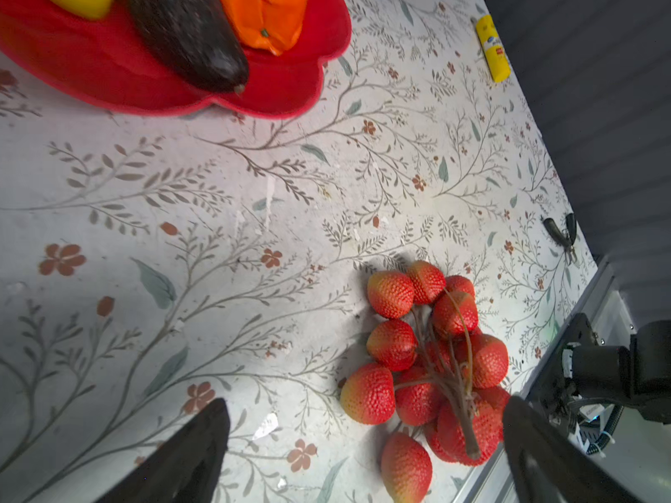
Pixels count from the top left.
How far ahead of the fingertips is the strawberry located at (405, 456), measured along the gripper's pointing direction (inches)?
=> 2.0
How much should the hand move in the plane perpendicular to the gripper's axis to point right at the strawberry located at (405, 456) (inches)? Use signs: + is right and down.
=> (+1.1, +4.6)
